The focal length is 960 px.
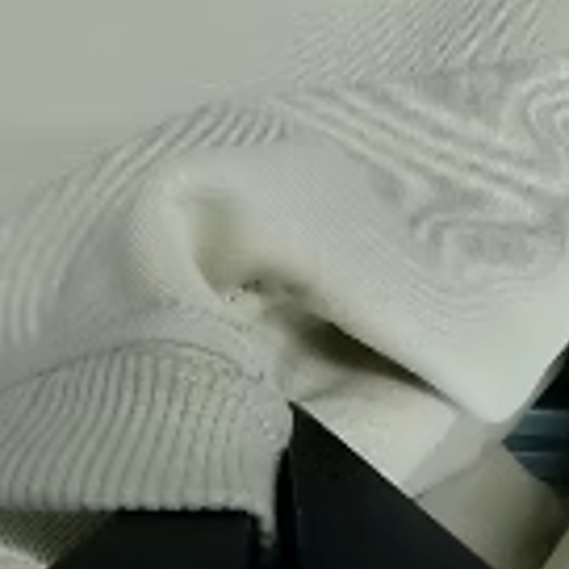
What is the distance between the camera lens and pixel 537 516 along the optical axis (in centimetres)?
45.6

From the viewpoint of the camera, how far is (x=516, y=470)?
455 mm

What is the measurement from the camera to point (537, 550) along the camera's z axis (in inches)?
17.54

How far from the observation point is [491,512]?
45.1cm

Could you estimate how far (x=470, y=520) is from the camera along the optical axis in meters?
0.449
